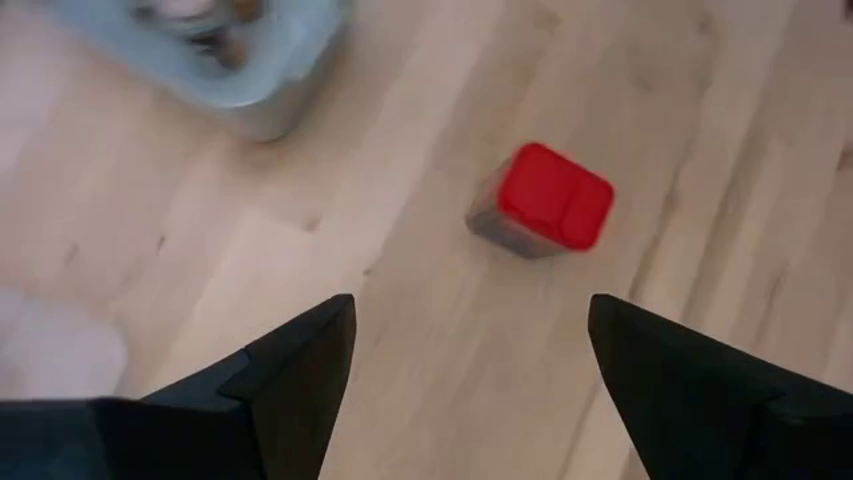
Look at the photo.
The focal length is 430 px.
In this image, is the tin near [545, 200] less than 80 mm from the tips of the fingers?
No.
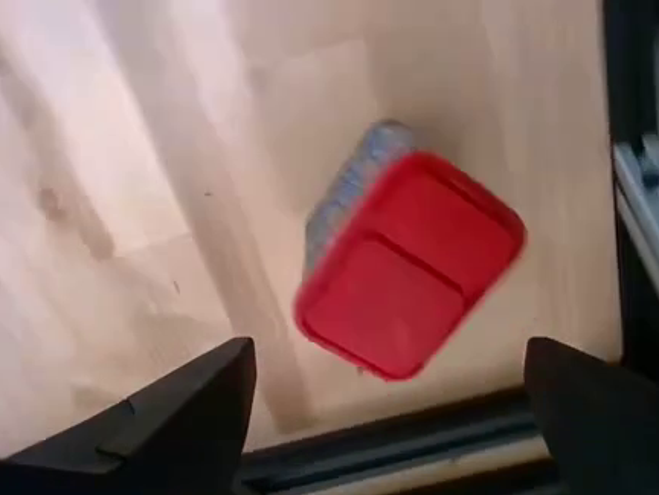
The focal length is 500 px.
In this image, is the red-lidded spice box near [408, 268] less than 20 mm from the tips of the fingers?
No.
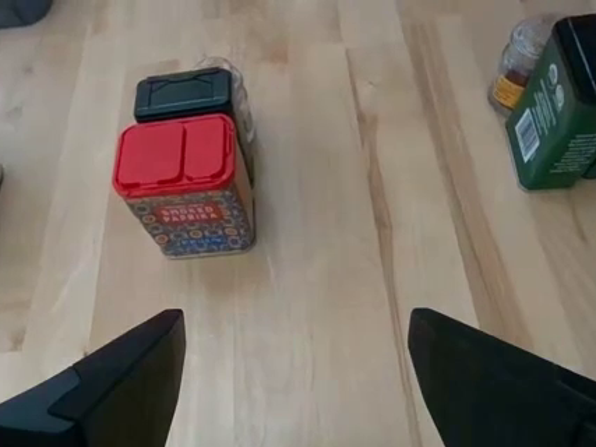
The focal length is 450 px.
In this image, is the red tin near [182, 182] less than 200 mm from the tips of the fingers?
Yes.
